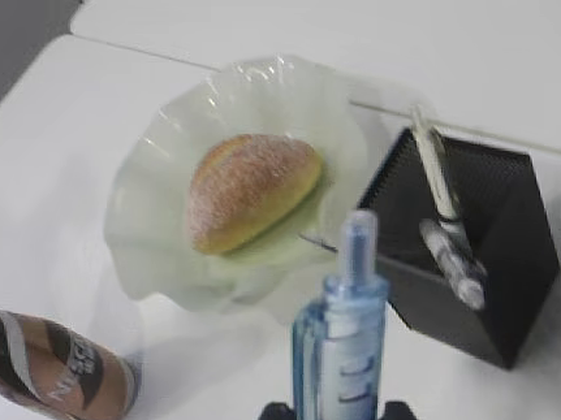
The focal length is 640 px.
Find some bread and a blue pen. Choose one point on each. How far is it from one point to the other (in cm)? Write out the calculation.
Bread: pixel (250, 181), depth ≈ 44.4 cm
Blue pen: pixel (340, 328), depth ≈ 10.0 cm
Difference across the image ≈ 10.1 cm
Depth difference = 44.4 - 10.0 = 34.4 cm
Straight-line distance = sqrt(difference across the image^2 + depth difference^2) = sqrt(10.1^2 + 34.4^2) = 35.9 cm
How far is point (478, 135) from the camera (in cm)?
45.7
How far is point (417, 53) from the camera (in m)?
0.522
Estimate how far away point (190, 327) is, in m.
0.484
